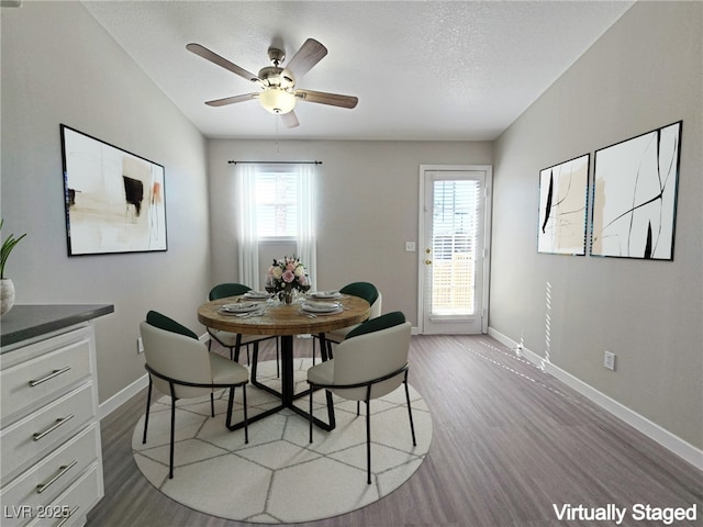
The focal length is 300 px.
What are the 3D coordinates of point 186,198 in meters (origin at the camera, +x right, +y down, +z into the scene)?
(-1.80, -0.71, 3.32)

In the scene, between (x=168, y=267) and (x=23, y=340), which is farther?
(x=168, y=267)

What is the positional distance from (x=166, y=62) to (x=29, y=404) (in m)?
2.47

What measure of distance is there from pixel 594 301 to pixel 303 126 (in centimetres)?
329

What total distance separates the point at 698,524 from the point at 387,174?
3.65 m

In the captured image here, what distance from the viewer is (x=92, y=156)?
79.3 inches

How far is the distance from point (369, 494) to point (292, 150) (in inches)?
142

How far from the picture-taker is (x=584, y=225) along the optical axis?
2.43 m

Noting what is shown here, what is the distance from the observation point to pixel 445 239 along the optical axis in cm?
400

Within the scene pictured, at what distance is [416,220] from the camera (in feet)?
13.1

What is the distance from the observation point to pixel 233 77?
8.34 ft

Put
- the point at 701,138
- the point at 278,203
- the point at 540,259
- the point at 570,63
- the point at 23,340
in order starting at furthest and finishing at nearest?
the point at 278,203 > the point at 540,259 > the point at 570,63 > the point at 701,138 > the point at 23,340

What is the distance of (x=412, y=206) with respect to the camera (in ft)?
13.1

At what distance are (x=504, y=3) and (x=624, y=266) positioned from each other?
1.88m

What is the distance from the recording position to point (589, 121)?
237 centimetres

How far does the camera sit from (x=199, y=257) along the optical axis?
11.9ft

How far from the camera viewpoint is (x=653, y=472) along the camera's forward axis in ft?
5.29

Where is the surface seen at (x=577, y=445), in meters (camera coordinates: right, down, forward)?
(1.36, 1.10, 1.84)

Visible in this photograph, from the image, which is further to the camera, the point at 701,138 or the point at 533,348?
the point at 533,348

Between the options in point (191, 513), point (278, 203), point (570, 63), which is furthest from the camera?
point (278, 203)

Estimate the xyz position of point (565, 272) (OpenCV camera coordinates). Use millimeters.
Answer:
(1865, 82, 2662)

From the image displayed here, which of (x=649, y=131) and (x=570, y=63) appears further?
(x=570, y=63)

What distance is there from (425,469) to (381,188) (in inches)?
123
